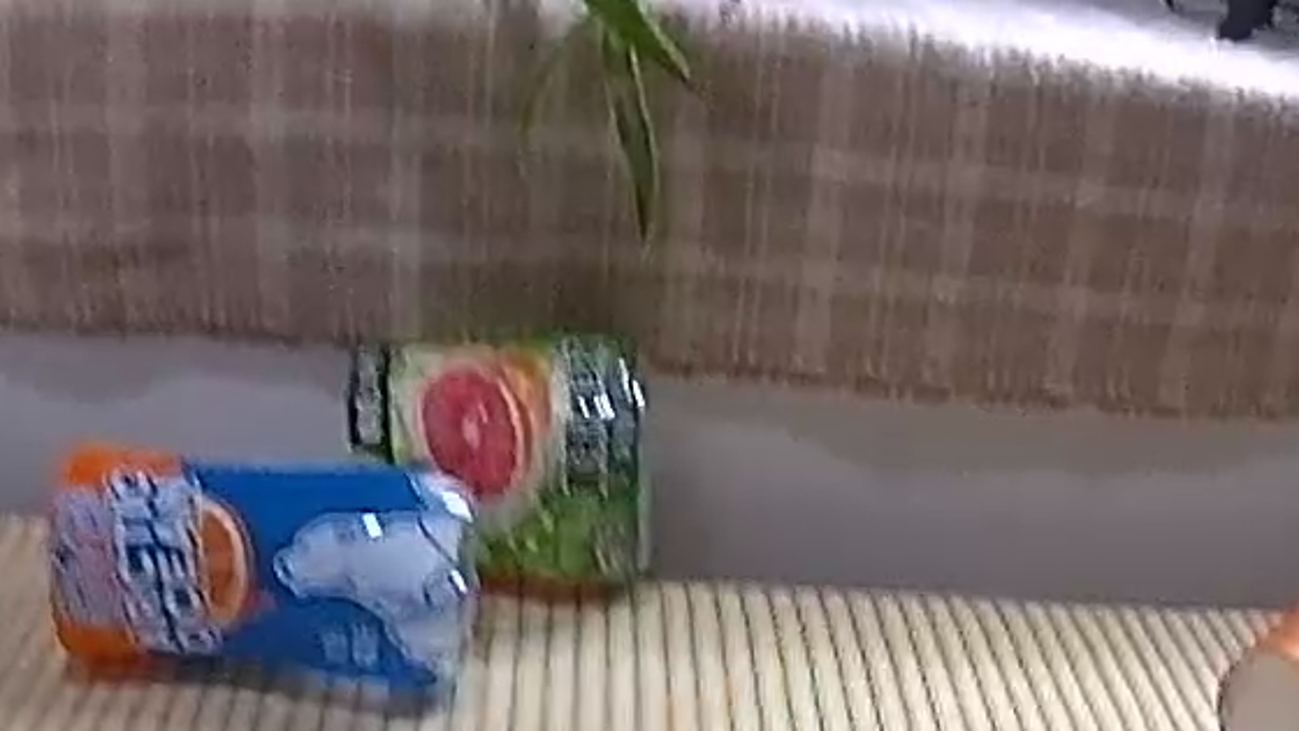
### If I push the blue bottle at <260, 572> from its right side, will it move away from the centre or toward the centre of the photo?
Away from the centre

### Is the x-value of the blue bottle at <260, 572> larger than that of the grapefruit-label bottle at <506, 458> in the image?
No

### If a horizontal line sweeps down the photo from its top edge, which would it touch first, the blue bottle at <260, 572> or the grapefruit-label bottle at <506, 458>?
The grapefruit-label bottle

